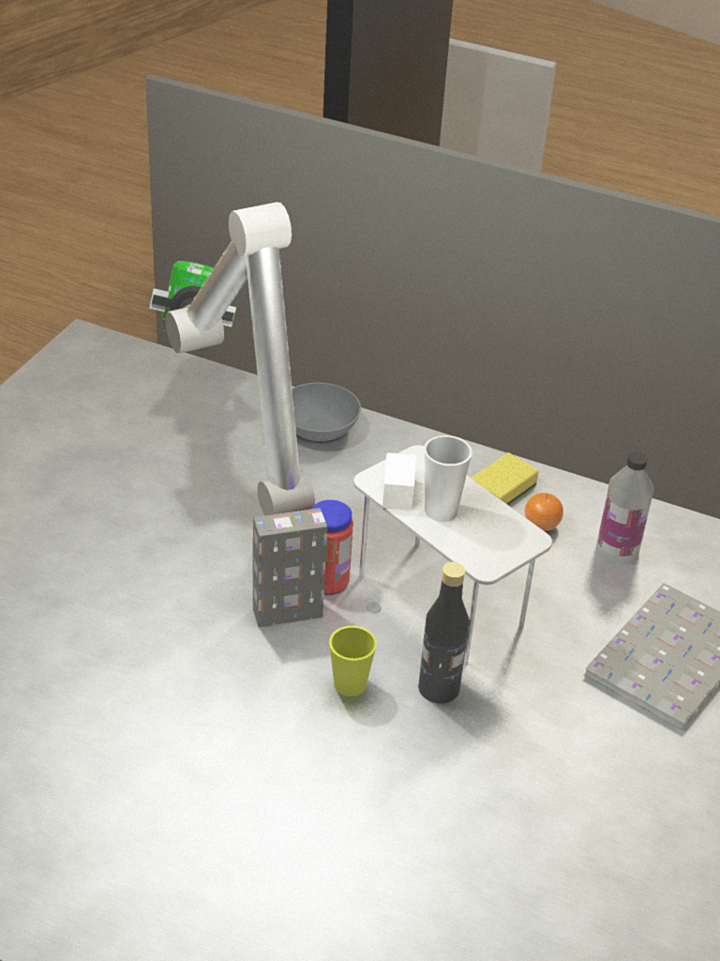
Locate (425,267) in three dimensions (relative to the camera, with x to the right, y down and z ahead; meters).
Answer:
(0.122, -0.399, 2.729)

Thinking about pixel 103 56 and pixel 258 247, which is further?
pixel 103 56

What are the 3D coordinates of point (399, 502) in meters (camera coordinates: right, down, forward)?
(0.057, 0.032, 2.081)

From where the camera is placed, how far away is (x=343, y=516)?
2143 millimetres

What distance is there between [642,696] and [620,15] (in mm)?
4354

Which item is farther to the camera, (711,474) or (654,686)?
(711,474)

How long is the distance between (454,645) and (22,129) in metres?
3.342

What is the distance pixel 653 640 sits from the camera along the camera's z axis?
2155 millimetres

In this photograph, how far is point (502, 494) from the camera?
236.9cm

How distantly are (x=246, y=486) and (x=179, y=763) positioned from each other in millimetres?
586

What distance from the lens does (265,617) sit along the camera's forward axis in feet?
7.028

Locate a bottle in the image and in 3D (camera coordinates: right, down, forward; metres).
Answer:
(444,639), at (0.115, 0.216, 1.974)

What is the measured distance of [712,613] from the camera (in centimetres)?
220.6

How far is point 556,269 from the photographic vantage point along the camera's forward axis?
2.613 metres

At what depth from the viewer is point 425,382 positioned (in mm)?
2886

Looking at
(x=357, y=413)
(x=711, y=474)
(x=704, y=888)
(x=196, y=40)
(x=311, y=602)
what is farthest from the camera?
(x=196, y=40)

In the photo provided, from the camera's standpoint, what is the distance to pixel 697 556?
232.4 centimetres

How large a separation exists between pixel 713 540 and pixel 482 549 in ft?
1.700
